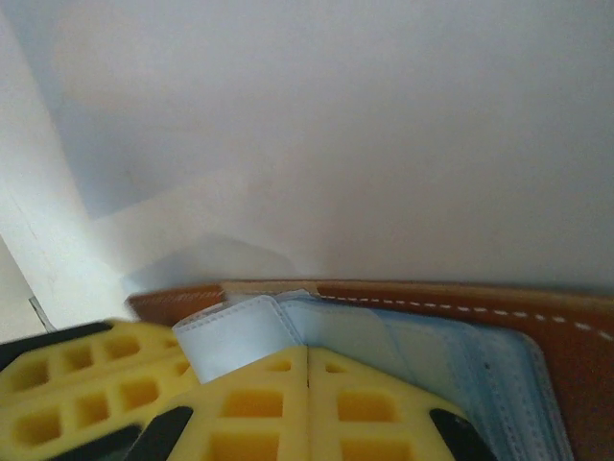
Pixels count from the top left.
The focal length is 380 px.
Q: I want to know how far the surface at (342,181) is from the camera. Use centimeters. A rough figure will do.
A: Its depth is about 7 cm.
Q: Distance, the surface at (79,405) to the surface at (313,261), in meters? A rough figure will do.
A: About 0.07 m, straight-line.
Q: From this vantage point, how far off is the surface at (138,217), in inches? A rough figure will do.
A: About 6 in.
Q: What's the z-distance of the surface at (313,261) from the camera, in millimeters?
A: 86 mm.
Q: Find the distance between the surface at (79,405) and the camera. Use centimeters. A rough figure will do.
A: Somewhere near 10 cm.
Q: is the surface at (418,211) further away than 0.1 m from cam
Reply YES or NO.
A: NO.
